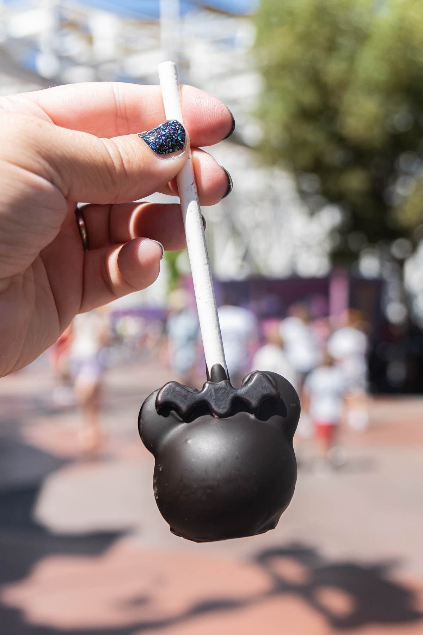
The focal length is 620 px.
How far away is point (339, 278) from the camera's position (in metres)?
11.4

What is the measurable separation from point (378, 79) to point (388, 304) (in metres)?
10.3

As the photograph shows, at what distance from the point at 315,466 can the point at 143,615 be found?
318 cm

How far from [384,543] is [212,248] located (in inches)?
806

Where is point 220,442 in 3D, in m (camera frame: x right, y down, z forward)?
(0.02, 0.22, 1.11)

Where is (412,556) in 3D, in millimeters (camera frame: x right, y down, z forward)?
(1400, 1663, 4301)

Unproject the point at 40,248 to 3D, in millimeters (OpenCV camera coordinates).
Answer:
(-387, -156, 1392)

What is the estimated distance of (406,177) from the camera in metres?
12.4

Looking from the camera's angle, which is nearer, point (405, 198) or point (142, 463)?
point (142, 463)

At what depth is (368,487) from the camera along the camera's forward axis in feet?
18.8

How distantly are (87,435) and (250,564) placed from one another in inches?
134

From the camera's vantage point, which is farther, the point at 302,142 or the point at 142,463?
the point at 302,142

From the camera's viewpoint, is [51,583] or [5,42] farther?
[5,42]

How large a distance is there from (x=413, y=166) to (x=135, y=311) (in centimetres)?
1659

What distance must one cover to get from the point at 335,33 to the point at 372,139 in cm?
211

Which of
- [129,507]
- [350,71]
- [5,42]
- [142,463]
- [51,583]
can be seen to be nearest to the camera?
[51,583]

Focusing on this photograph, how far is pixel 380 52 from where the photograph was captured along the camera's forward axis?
1080 cm

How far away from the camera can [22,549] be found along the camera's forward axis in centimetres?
446

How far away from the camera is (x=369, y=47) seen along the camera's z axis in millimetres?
11117

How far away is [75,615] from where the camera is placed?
3.61 metres

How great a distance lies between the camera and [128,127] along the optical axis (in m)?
1.56

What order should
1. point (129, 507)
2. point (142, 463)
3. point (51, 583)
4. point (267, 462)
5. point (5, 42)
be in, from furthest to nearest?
point (5, 42) → point (142, 463) → point (129, 507) → point (51, 583) → point (267, 462)

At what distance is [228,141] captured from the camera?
13.2 metres
